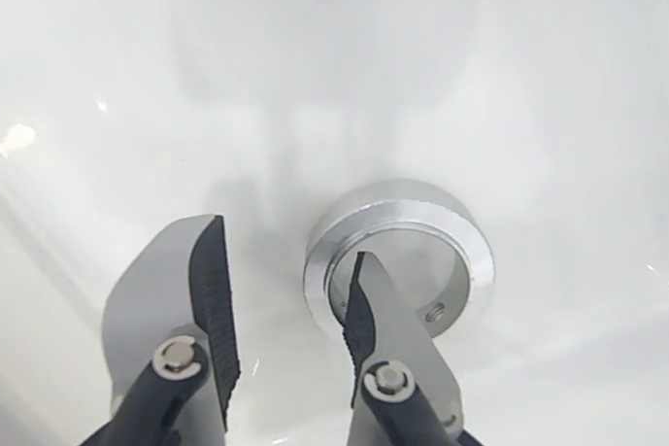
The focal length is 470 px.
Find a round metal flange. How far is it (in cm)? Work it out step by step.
Location: (418, 226)
Opposite edges: (306, 259), (492, 257)
Size in pixels = √((492 − 306)² + (259 − 257)²) = 186 px
True size ≈ 4.8 cm
Distance from the camera = focal length × true size / size in pixels = 470 × 4.8 / 186 = 12.1 cm
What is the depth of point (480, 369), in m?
0.15
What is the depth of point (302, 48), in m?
0.11
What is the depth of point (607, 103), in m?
0.11
